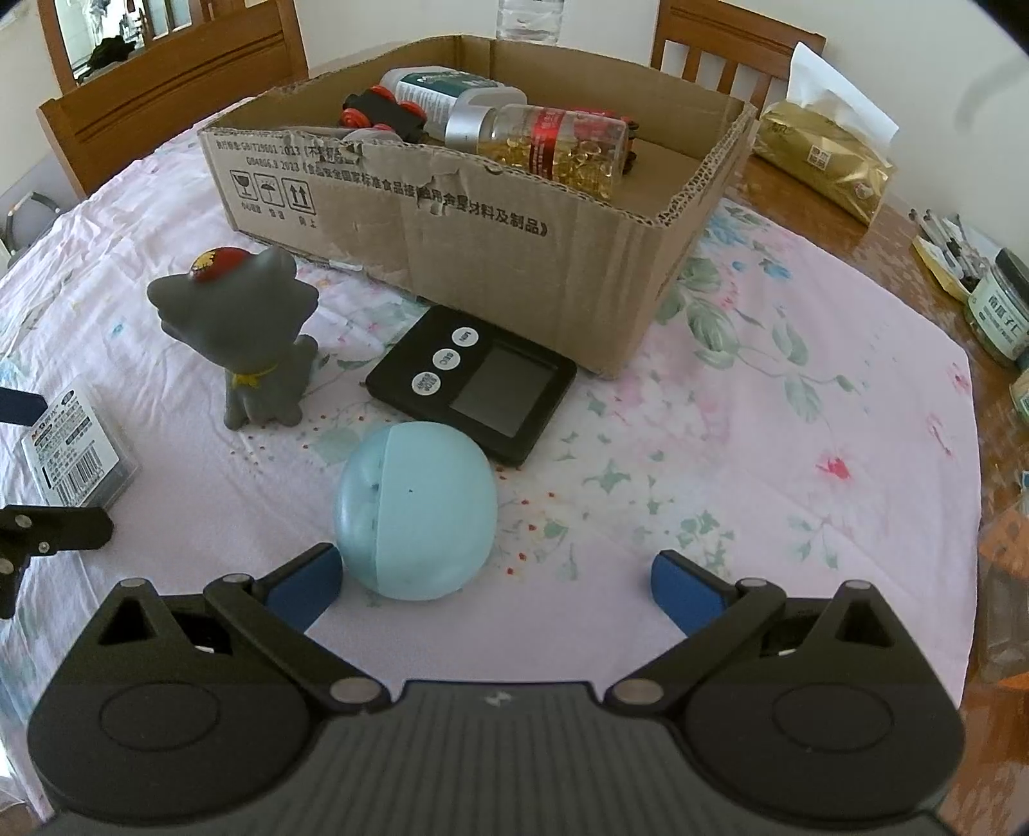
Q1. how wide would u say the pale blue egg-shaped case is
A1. 5.0 centimeters.

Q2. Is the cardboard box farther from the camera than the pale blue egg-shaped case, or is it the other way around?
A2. The cardboard box.

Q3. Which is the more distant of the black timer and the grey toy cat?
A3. The black timer.

